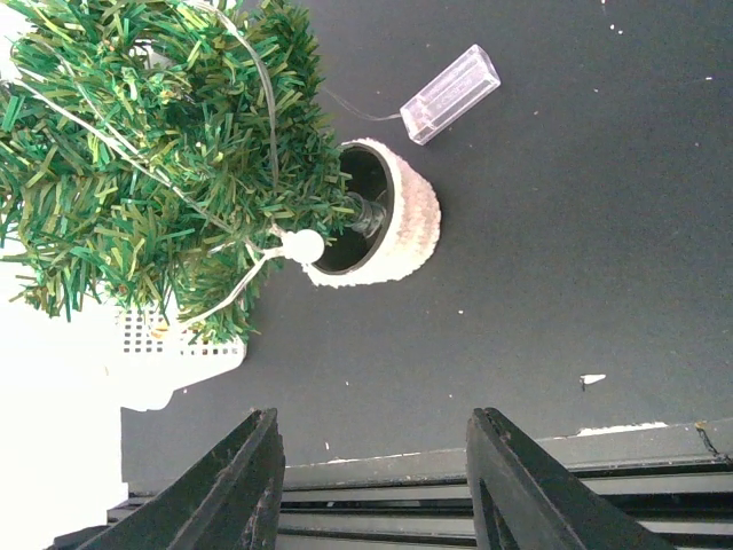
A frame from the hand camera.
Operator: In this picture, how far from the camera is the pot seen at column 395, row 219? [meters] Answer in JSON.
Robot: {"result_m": 0.289}
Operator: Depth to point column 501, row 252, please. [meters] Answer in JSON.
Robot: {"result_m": 0.308}
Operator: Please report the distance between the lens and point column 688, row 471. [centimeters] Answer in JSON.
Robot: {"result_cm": 22.7}
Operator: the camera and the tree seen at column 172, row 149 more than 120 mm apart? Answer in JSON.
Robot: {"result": true}
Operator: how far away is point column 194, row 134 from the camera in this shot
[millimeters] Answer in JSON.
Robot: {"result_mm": 177}
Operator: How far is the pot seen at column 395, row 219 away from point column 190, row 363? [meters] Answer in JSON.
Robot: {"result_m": 0.266}
